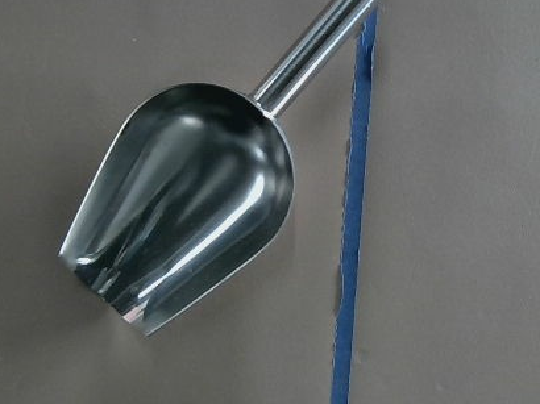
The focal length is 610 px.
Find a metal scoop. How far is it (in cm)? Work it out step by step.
Location: (189, 196)
Edge pixels: (90, 287), (377, 0)
Apparent size = sqrt((377 - 90)^2 + (287 - 0)^2) = 406 px
Physical size ≈ 22.4 cm
Depth = focal length * physical size / apparent size = 610 * 22.4 / 406 = 33.7 cm
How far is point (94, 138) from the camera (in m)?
0.367
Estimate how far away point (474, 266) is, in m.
0.359
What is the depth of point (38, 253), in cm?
37.0
